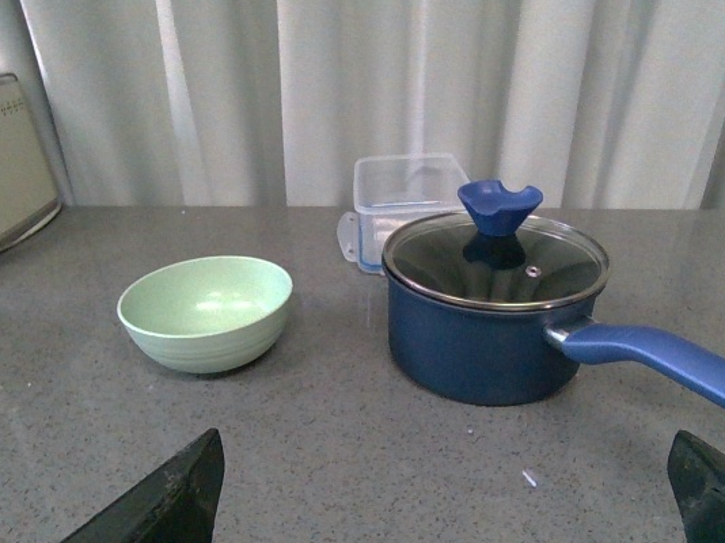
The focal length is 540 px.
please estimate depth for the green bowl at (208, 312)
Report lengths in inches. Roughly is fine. 19 inches.
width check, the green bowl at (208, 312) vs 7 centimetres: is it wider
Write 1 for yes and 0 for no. 1
